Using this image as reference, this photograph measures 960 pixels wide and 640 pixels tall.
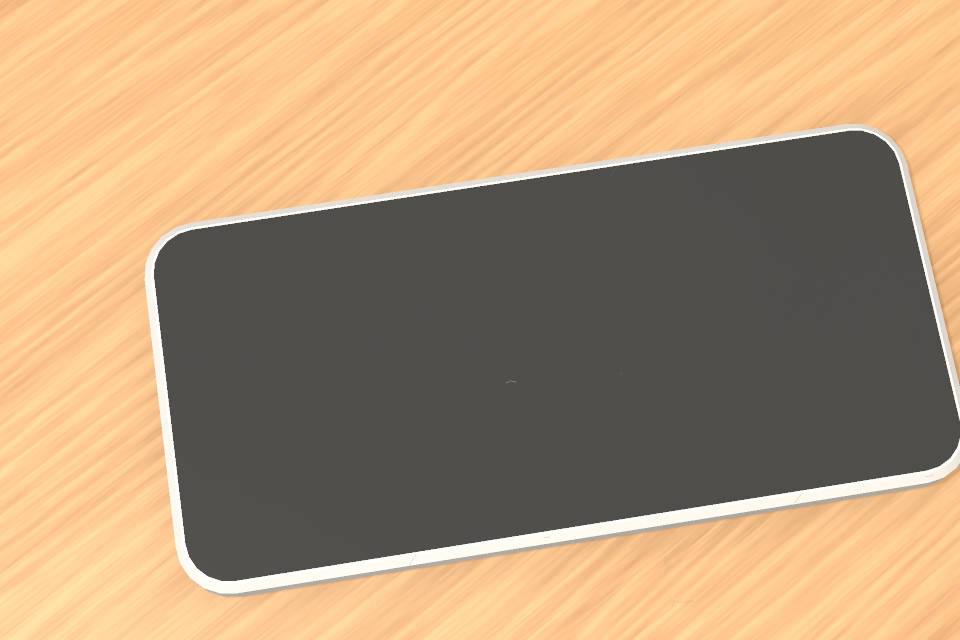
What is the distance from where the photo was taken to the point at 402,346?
1.081 ft

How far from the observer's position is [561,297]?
0.33 meters

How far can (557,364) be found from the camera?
0.33 metres

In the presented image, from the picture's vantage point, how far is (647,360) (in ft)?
1.08

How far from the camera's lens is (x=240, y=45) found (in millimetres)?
354

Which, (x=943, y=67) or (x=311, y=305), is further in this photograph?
(x=943, y=67)

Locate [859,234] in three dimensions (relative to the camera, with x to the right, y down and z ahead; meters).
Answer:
(0.071, -0.016, 0.335)

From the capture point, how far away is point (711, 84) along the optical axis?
35.2 centimetres

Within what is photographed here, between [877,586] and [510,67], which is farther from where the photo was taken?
[510,67]

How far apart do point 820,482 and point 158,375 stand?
0.12 metres

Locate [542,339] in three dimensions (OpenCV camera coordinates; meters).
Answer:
(0.011, 0.004, 0.330)

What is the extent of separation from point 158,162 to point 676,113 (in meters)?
0.10

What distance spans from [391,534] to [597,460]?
3.9 cm

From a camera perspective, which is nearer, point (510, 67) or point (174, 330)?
point (174, 330)

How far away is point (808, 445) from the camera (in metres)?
0.33

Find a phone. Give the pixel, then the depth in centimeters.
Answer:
[548,359], 32.9 centimeters

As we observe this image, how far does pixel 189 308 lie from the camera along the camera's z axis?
331 millimetres

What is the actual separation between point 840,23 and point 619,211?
0.06m
